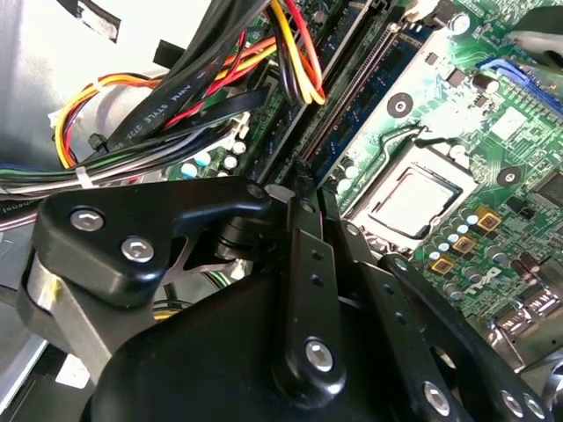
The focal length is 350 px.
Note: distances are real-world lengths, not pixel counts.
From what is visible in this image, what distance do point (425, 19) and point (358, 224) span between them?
0.330 ft

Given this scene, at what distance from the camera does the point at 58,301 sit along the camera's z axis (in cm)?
7.0

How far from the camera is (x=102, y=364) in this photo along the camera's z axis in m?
0.061

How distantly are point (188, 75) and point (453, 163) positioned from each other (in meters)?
0.137

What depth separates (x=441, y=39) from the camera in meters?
0.144

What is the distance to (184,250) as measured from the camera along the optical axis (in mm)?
97

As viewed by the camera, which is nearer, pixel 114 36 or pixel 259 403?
pixel 259 403

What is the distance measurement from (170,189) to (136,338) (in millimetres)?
43

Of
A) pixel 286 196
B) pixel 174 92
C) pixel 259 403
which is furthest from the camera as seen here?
pixel 286 196

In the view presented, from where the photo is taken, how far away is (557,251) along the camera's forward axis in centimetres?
20.8

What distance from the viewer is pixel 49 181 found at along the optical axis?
102mm

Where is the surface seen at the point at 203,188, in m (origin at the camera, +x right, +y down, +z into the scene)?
(-0.022, -0.006, 0.102)

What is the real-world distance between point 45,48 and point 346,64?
0.141 metres

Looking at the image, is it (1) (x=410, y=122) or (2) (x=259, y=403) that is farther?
(1) (x=410, y=122)

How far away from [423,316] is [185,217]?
7.6 centimetres

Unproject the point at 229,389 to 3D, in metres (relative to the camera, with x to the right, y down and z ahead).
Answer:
(-0.009, 0.030, 0.058)

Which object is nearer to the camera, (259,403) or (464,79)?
(259,403)

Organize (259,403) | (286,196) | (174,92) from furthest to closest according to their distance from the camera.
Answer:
(286,196) → (174,92) → (259,403)

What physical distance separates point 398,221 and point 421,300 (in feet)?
0.288

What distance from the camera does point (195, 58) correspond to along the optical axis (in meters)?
0.091

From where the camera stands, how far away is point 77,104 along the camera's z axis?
15.4cm

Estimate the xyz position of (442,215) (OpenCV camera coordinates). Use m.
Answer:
(0.087, 0.004, 0.187)

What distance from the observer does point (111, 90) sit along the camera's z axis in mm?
171
